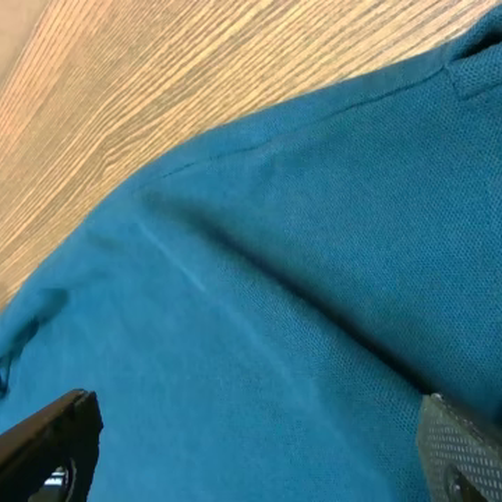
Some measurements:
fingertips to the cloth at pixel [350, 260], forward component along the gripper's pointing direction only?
Around 8.1 centimetres forward.

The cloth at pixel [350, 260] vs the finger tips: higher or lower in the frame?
The cloth at pixel [350, 260] is higher in the frame.

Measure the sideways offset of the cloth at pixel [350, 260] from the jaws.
3.4 centimetres right, approximately.

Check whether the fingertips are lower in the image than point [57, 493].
No.

